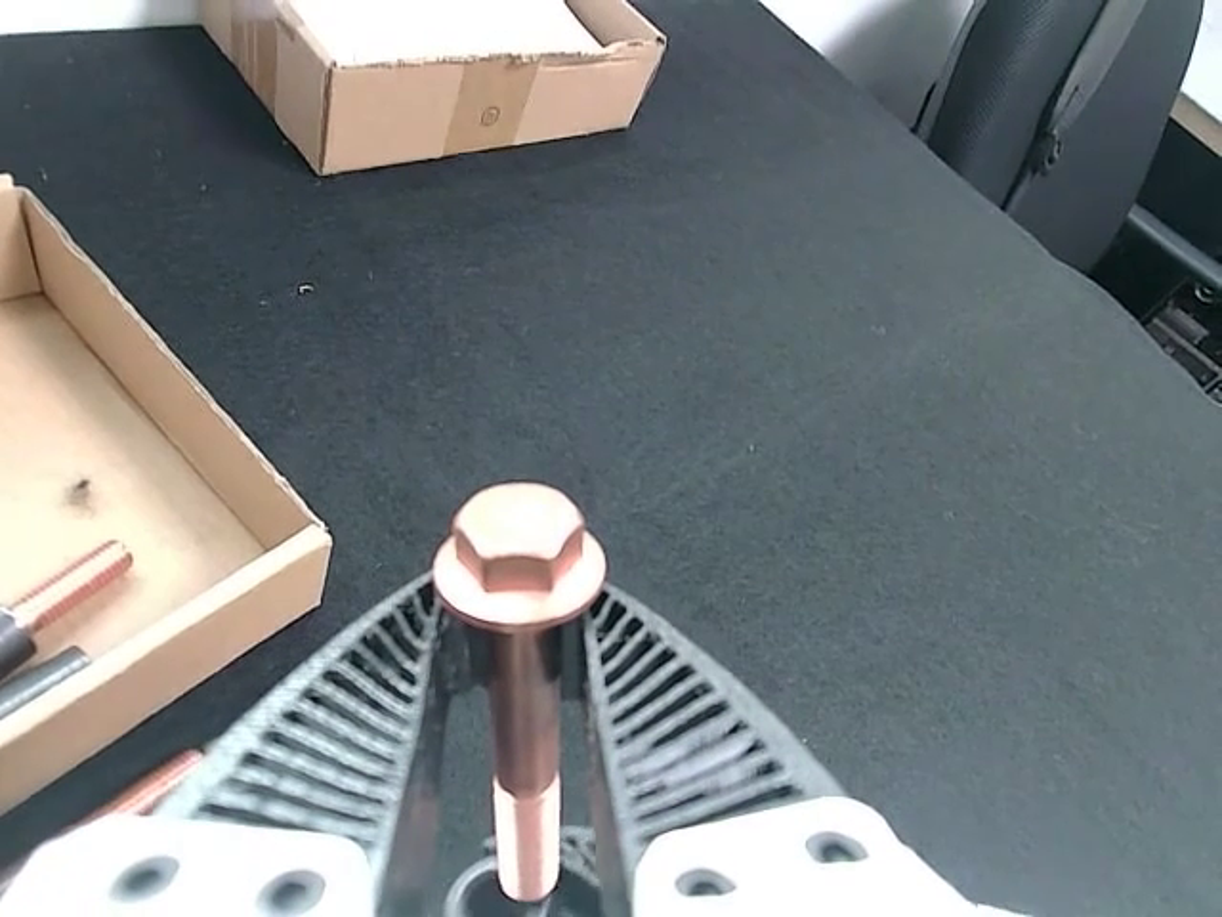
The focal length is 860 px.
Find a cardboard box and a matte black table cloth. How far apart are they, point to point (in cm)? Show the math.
Cardboard box: pixel (392, 113), depth: about 38.2 cm
Matte black table cloth: pixel (850, 430), depth: about 36.8 cm
Offset in the image plane: about 24.3 cm
Depth offset = 38.2 - 36.8 = 1.4 cm
Distance = sqrt(offset in the image plane^2 + depth offset^2) = sqrt(24.3^2 + 1.4^2) = 24.3 cm
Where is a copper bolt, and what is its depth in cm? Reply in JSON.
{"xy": [520, 568], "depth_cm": 10.9}
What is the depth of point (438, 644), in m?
0.109
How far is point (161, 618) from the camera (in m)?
0.240
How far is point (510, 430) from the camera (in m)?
0.320
